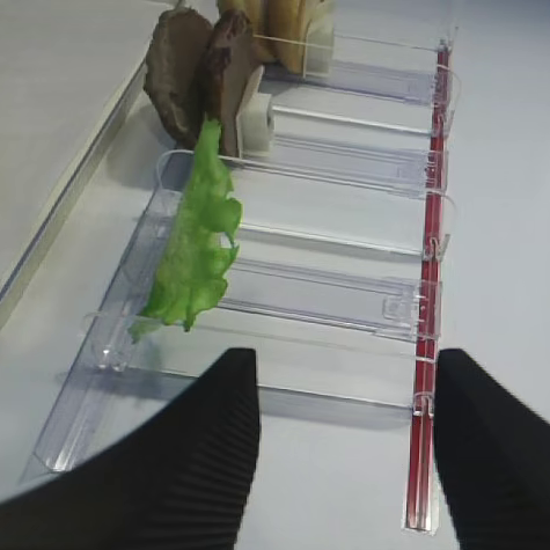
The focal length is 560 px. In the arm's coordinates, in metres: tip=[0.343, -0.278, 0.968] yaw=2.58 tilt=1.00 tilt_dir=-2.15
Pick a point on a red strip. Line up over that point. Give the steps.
Red strip: pixel (427, 290)
Going straight down, the gripper lands at: (336, 533)
Offset right in the picture ≈ 0.054 m
Offset up in the picture ≈ 0.138 m
Picture right, in the arm's axes = (cos(yaw), sin(yaw)) = (cos(2.58), sin(2.58)) = (-0.846, 0.533)
Picture up, in the arm's axes = (-sin(yaw), cos(yaw)) = (-0.533, -0.846)
Move = offset right · picture right + offset up · picture up = 0.054 · (-0.846, 0.533) + 0.138 · (-0.533, -0.846) = (-0.119, -0.088) m
New position = tip + move = (0.343, -0.278) + (-0.119, -0.088) = (0.224, -0.366) m
Distance to move = √((-0.119)² + (-0.088)²) = 0.148 m
Lined up before the move (within 0.02 m)? 0.148 ≥ 0.02, so no
